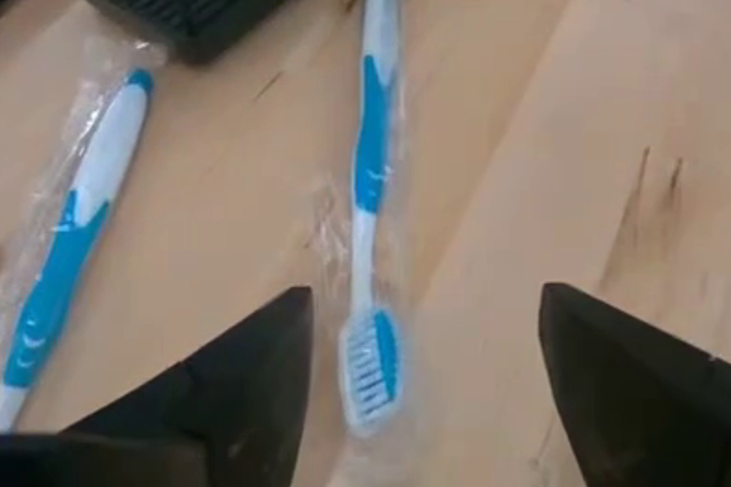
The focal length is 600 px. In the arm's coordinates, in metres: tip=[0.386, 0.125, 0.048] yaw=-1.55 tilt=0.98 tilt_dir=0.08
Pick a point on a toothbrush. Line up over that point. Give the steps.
Toothbrush: at (369, 337)
Where the gripper would land: (439, 402)
Offset right in the image: about -0.017 m
Offset up in the image: about 0.011 m
Image right, in the arm's axes = (cos(yaw), sin(yaw)) = (cos(-1.55), sin(-1.55)) = (0.021, -1.000)
Image up, in the arm's axes = (-sin(yaw), cos(yaw)) = (1.000, 0.021)
Move = offset right * image right + offset up * image up = -0.017 * (0.021, -1.000) + 0.011 * (1.000, 0.021) = (0.011, 0.017) m
New position = tip + move = (0.386, 0.125) + (0.011, 0.017) = (0.397, 0.142) m
Distance to move = sqrt(0.011^2 + 0.017^2) = 0.02025 m
Lined up before moving (within 0.02 m)? 0.02025 >= 0.02, so no
